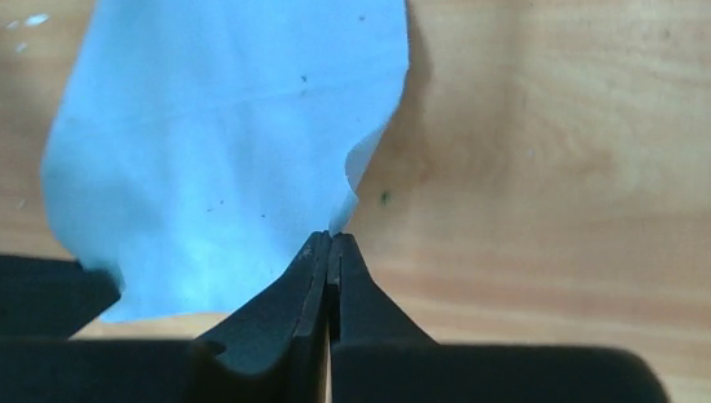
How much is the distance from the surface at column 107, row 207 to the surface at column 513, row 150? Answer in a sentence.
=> Taking depth into account, the surface at column 107, row 207 and the surface at column 513, row 150 are 13.9cm apart.
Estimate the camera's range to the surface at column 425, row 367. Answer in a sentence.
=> From the lens, the surface at column 425, row 367 is about 3.3cm away.
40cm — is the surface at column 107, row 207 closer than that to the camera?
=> Yes.
